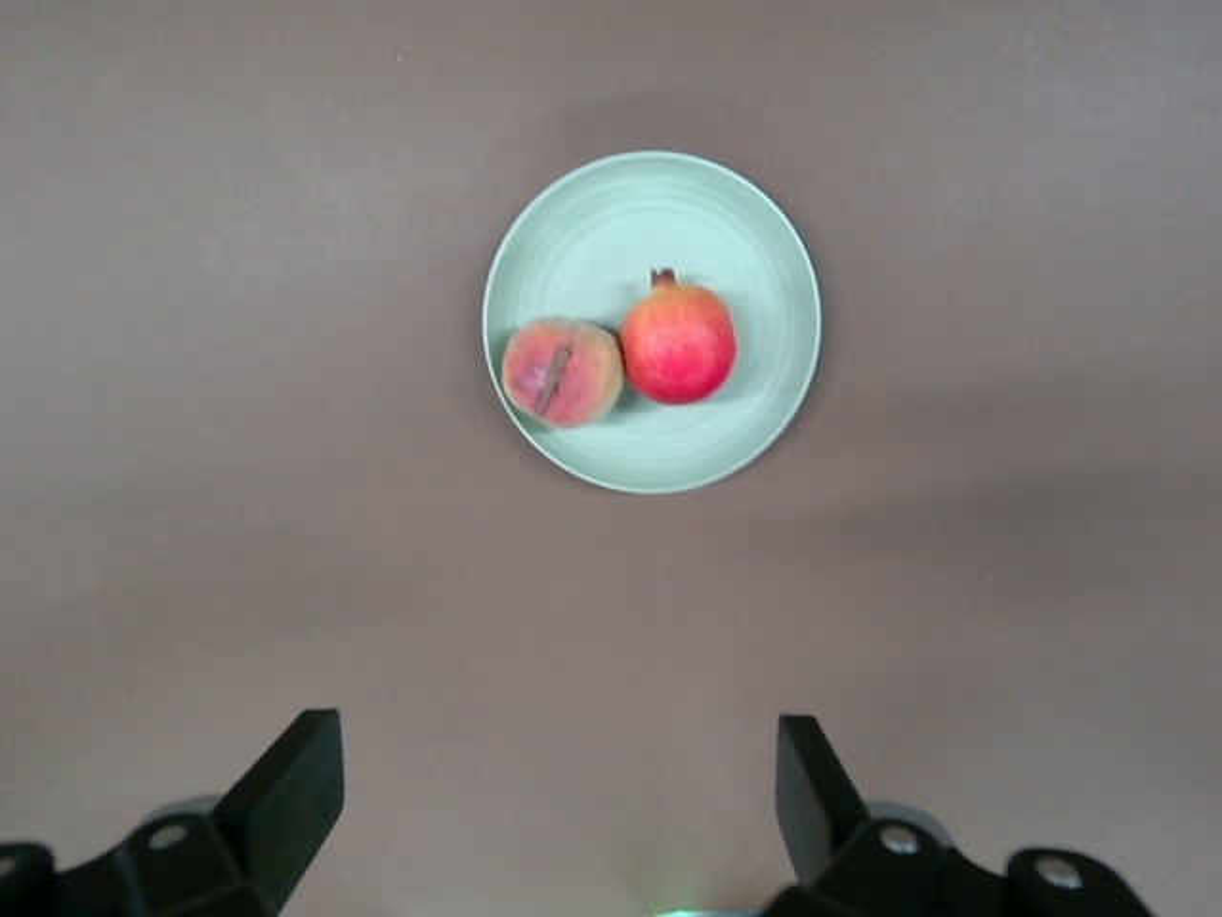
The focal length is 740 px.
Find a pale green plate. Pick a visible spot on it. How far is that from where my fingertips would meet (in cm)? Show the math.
Where the fingertips would meet: at (567, 730), depth ≈ 16.4 cm
Pale green plate: at (631, 214), depth ≈ 49.5 cm
Ahead = object depth − fingertip depth = 49.5 − 16.4 = 33.1 cm
Right of the fingertips ≈ 2.1 cm
Down from the fingertips ≈ -22.5 cm
Straight-line distance = √(ahead² + right² + down²) = √(33.1² + 2.1² + (-22.5)²) = 40.1 cm
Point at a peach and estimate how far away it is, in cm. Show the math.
Location: (562, 367)
Edge pixels: (503, 372), (621, 372)
Size in the image = 621 − 503 = 118 px
True size ≈ 7.2 cm
Distance from the camera = focal length × true size ÷ size in the image = 740 × 7.2 ÷ 118 = 45.2 cm
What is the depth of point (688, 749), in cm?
60.2
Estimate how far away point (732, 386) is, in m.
0.517
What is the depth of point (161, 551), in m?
0.582
